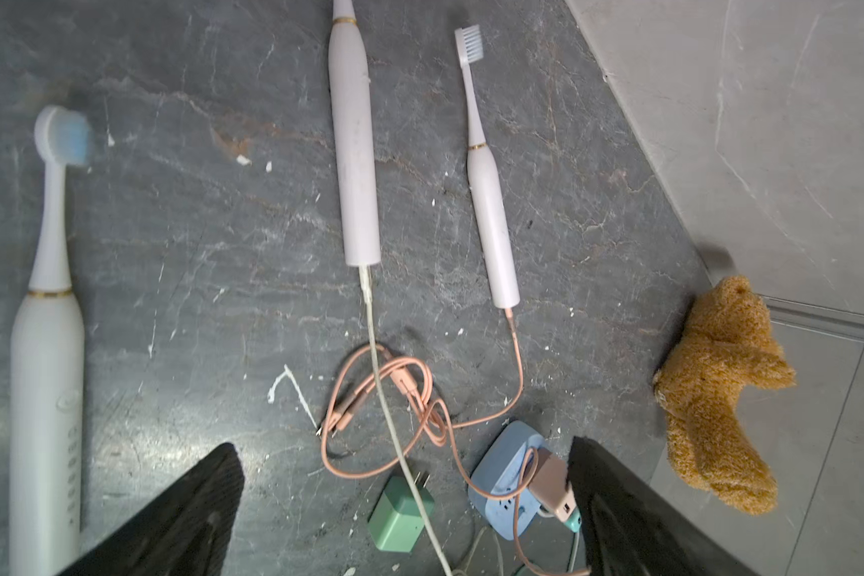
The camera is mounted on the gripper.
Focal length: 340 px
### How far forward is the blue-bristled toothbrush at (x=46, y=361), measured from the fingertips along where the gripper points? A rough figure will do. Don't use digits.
six centimetres

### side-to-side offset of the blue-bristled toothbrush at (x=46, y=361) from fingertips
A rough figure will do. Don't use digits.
left by sixteen centimetres

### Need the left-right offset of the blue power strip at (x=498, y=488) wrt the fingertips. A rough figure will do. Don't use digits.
right by nine centimetres

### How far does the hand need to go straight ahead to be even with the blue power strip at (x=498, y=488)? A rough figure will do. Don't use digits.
fifteen centimetres

